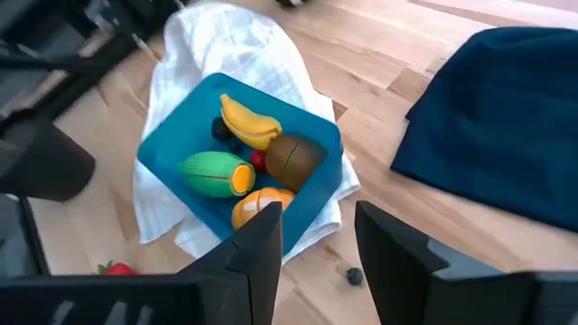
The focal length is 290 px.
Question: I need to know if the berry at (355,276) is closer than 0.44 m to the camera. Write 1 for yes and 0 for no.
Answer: 1

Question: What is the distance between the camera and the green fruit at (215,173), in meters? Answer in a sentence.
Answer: The range from the camera to the green fruit at (215,173) is 0.282 m.

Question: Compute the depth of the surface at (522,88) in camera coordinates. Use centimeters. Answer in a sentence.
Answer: The surface at (522,88) appears at a camera distance of 27.2 cm.

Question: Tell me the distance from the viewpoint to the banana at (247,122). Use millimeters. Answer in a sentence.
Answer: Seen from the camera, the banana at (247,122) lies at a depth of 315 mm.

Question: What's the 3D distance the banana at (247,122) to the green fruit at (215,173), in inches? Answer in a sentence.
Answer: The direct distance between the banana at (247,122) and the green fruit at (215,173) works out to 2.7 in.

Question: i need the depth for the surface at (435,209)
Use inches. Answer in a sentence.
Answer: The depth of the surface at (435,209) is 10.5 in.

